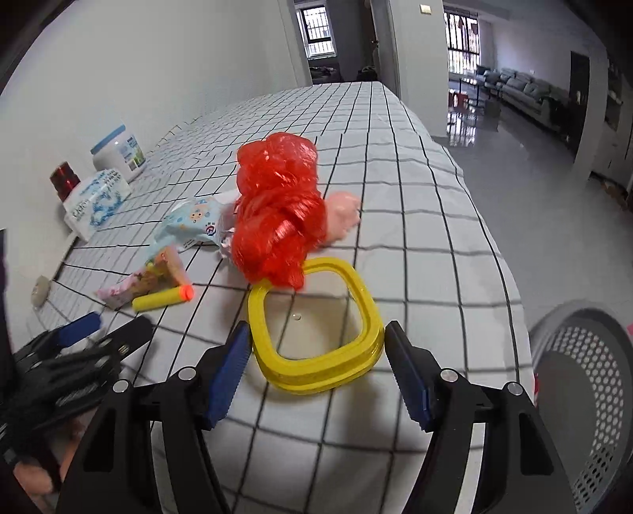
is the spot at (241,70) behind the spot at (177,282) depth-wise
Return a boolean.
Answer:
true
For my depth test, please say which of the spot at (151,311) and the spot at (328,434) is the farther object. Answer in a sentence.
Answer:
Between the spot at (151,311) and the spot at (328,434), the greater distance from the camera belongs to the spot at (151,311).
Point to the counter. (Use "can't see it" if it's out of view.)
Answer:
(436,257)
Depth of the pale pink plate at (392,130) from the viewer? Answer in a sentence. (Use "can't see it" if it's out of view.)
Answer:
can't see it
